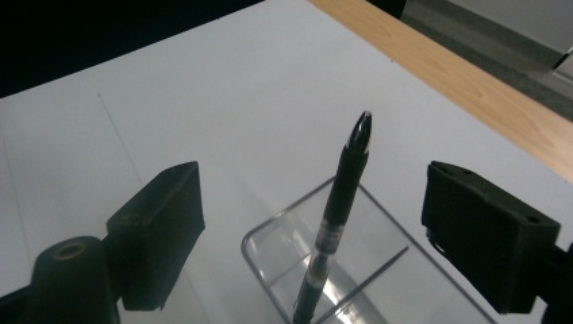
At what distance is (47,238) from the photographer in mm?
227

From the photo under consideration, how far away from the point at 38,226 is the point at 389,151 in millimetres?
303

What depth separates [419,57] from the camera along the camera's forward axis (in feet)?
1.24

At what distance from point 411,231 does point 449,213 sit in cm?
15.7

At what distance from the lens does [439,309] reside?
0.643ft

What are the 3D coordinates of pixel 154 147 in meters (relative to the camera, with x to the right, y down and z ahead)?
(-0.123, -0.014, 0.275)

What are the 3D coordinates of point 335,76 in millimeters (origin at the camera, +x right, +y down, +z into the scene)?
(57, -97, 328)

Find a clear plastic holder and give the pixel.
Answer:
(270, 270)

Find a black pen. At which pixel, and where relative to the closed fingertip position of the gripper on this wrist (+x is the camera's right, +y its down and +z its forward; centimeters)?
[341,218], offset (1.7, 1.8, 2.5)

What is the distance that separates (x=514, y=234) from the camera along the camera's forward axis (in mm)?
65

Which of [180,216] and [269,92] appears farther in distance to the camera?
[269,92]

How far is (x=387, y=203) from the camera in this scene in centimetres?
24.2

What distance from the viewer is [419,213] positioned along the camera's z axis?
236 mm

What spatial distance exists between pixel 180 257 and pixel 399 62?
0.37 metres

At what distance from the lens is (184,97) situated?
0.31 m

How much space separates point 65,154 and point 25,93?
11.1 centimetres

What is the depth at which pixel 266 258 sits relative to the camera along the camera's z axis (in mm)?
217

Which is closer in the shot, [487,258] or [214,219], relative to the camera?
[487,258]
